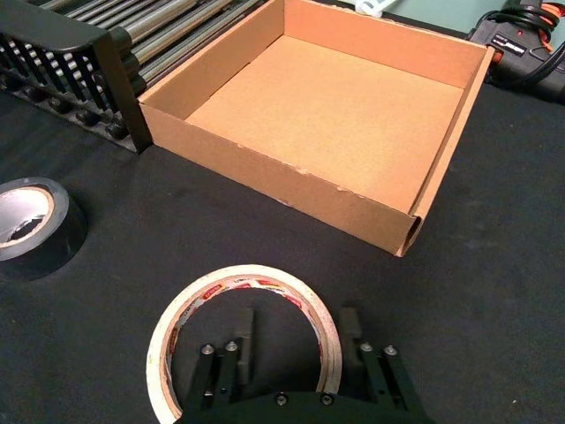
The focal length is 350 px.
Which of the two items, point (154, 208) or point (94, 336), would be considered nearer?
point (94, 336)

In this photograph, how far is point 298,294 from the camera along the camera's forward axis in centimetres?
18.5

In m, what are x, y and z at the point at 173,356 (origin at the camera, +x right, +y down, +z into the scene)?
(-0.056, 0.070, 0.174)

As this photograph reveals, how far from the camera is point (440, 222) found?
22.2 cm

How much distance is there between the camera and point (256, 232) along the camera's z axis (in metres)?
0.22

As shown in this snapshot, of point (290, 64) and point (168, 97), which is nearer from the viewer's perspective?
point (168, 97)

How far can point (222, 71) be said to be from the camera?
0.978 feet

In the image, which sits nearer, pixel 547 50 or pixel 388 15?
pixel 547 50

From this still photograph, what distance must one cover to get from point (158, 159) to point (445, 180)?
0.21 m

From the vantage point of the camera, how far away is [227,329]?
0.18 metres

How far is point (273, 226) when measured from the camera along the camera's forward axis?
0.720ft

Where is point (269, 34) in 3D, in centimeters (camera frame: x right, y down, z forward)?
(-1.5, -18.0, 33.9)

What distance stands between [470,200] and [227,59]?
0.734 ft

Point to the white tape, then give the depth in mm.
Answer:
(243, 339), 161 mm

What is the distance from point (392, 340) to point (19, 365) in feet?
0.61

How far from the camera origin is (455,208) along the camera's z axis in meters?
0.23

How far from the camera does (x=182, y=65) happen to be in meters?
0.26

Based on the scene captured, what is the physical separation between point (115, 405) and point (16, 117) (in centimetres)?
25.4
